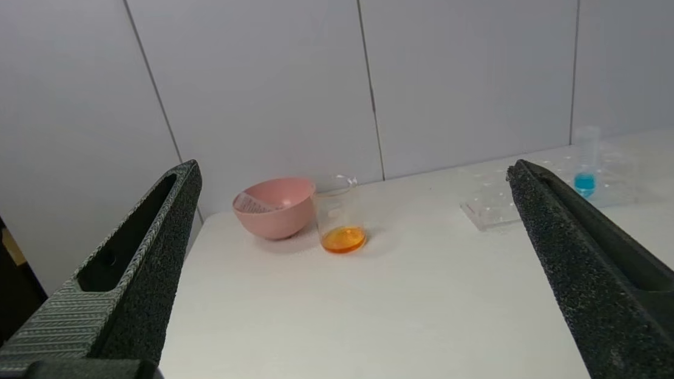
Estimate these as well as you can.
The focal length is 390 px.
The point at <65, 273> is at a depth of 88.8 centimeters.
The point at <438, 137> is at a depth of 81.0 centimeters.
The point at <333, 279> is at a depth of 56.2 centimeters.
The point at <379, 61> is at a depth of 73.6 centimeters.
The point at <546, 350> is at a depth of 40.1 centimeters.
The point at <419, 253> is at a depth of 57.9 centimeters.
